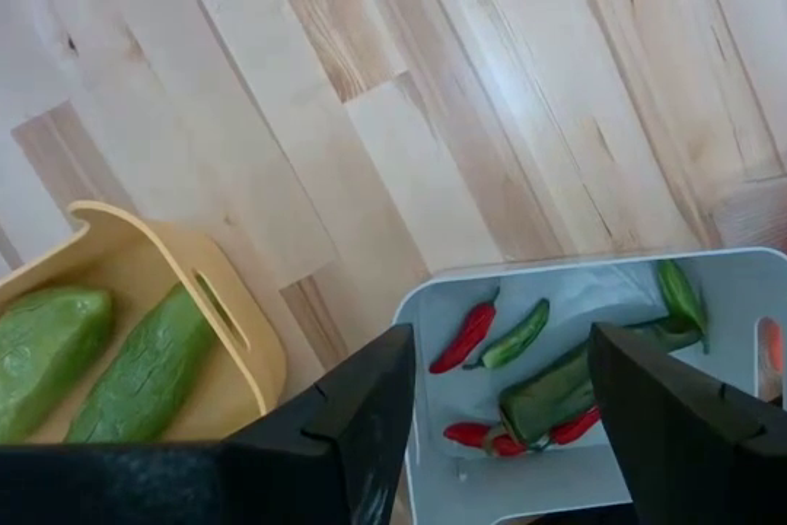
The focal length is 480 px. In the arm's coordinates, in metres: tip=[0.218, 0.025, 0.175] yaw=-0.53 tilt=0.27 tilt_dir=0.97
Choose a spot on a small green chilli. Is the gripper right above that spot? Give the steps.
Small green chilli: at (509, 347)
Where the gripper would land: (472, 267)
Offset right in the picture ≈ 0.023 m
Offset up in the picture ≈ -0.048 m
Picture right, in the arm's axes = (cos(yaw), sin(yaw)) = (cos(-0.53), sin(-0.53)) = (0.863, -0.506)
Picture up, in the arm's axes = (-sin(yaw), cos(yaw)) = (0.506, 0.863)
Move = offset right × picture right + offset up × picture up = 0.023 × (0.863, -0.506) + (-0.048) × (0.506, 0.863) = (-0.004, -0.053) m
Goal = tip + move = (0.218, 0.025) + (-0.004, -0.053) = (0.214, -0.028) m
Distance to move = √((-0.004)² + (-0.053)²) = 0.053 m
Lined up (within 0.02 m)? 0.053 ≥ 0.02, so no
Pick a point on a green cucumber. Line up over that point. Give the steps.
Green cucumber: at (134, 401)
Where the gripper would land: (472, 267)
Offset right in the picture ≈ -0.185 m
Offset up in the picture ≈ -0.069 m
Picture right, in the arm's axes = (cos(yaw), sin(yaw)) = (cos(-0.53), sin(-0.53)) = (0.863, -0.506)
Picture up, in the arm's axes = (-sin(yaw), cos(yaw)) = (0.506, 0.863)
Move = offset right × picture right + offset up × picture up = -0.185 × (0.863, -0.506) + (-0.069) × (0.506, 0.863) = (-0.195, 0.034) m
Goal = tip + move = (0.218, 0.025) + (-0.195, 0.034) = (0.023, 0.059) m
Distance to move = √((-0.195)² + 0.034²) = 0.198 m
Lined up already (within 0.02 m)? 0.198 ≥ 0.02, so no
